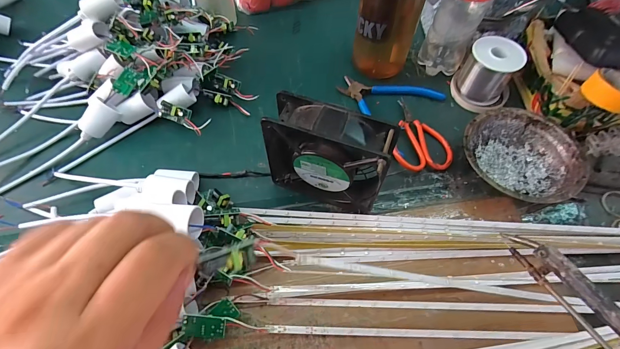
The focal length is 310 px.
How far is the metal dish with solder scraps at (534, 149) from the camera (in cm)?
36.5
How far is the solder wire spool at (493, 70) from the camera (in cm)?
41.9
